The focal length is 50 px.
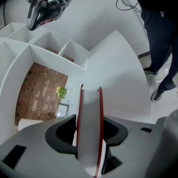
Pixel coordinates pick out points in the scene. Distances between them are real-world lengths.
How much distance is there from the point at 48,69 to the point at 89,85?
54.2cm

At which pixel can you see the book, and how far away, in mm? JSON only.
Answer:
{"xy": [89, 114], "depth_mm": 83}

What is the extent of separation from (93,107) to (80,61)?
0.683 metres

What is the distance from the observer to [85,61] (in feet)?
1.659

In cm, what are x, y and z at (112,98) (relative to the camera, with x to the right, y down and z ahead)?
(10.0, 4.0, 21.7)

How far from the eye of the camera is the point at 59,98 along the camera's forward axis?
54.5cm

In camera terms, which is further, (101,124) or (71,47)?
(71,47)

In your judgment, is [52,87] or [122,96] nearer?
[122,96]

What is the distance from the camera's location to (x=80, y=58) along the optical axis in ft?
2.031

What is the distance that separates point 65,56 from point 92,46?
370mm

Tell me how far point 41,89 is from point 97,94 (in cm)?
61.4

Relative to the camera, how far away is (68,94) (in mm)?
517

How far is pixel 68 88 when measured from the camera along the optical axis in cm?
53.2

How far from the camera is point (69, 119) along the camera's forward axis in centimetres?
7.6

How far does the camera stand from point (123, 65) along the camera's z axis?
0.209 meters

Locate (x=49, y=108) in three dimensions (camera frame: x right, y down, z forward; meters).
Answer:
(-0.418, 0.208, 0.458)

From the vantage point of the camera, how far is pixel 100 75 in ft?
1.002

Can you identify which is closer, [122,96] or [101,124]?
[101,124]
